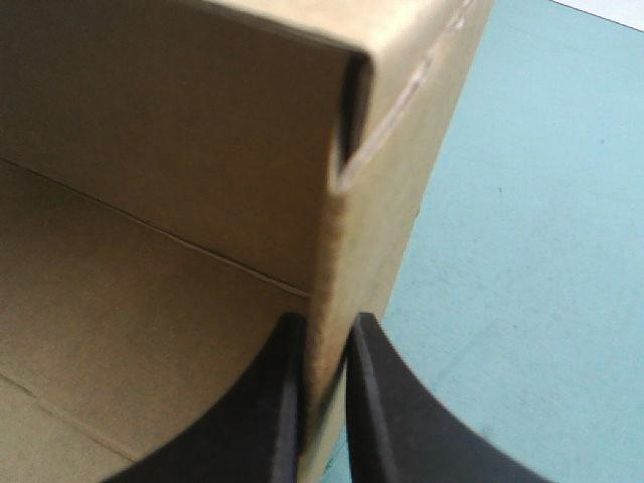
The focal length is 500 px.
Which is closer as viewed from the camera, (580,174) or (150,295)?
(150,295)

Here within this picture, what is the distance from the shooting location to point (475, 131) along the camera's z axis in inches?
13.21

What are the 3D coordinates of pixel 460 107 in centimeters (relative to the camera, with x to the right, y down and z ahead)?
(9.7, -7.7, 34.8)

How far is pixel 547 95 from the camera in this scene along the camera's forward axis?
35.9 centimetres

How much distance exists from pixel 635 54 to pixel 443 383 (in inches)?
12.36

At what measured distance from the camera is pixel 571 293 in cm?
27.3

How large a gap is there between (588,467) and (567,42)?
309 millimetres

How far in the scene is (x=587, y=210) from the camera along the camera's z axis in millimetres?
305

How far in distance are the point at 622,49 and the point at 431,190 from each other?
21.9 cm

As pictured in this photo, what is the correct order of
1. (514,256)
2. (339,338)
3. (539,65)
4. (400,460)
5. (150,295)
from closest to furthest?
(400,460) → (339,338) → (150,295) → (514,256) → (539,65)

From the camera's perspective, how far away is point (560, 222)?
299mm

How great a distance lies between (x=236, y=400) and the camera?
0.263 ft

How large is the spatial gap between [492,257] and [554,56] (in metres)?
0.194

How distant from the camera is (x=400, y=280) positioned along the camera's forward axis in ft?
0.891

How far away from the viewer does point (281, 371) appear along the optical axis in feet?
0.293

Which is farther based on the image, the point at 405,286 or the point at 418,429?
the point at 405,286

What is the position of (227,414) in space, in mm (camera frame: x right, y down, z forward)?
(-14, 30, 76)

